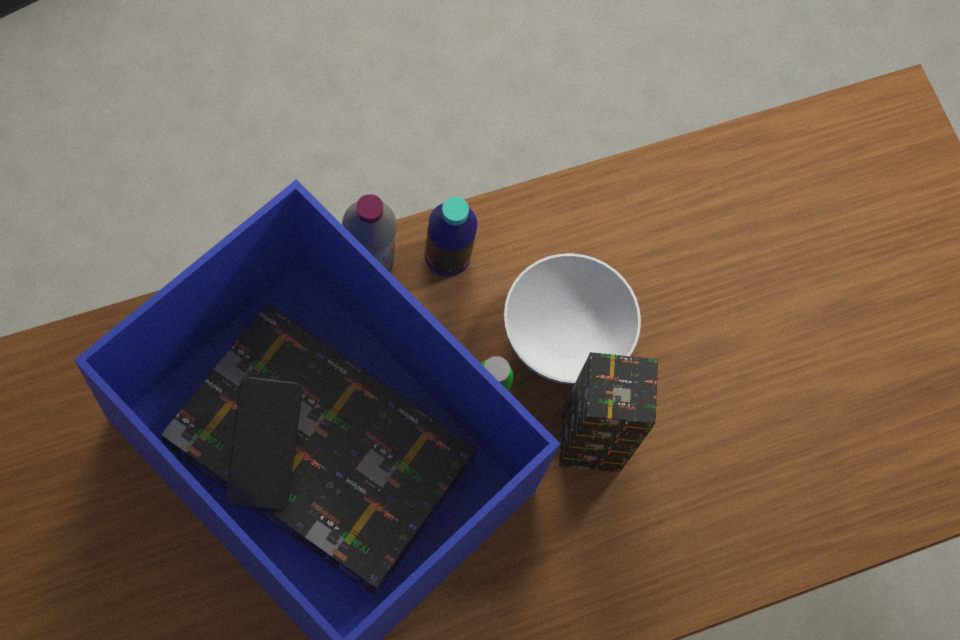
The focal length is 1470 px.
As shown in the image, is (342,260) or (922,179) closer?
(342,260)

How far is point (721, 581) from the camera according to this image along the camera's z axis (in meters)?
1.688

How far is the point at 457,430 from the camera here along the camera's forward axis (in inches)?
67.65

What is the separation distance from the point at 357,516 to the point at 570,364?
1.061 feet

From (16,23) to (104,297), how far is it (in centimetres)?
59.5

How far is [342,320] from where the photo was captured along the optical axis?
68.99 inches

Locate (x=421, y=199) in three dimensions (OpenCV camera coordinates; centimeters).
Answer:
(-11.0, -22.7, 276.9)

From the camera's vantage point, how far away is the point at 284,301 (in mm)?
1754

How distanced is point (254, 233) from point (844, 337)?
0.735 meters

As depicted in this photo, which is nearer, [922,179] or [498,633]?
[498,633]

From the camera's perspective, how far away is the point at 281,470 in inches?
63.19

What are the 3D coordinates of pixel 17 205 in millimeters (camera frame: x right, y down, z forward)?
(-849, -210, 2696)

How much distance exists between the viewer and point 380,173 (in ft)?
9.121

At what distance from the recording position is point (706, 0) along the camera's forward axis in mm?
2972

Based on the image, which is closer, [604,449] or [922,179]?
[604,449]

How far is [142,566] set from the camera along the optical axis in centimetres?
163.7

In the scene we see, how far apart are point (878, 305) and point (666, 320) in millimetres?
269
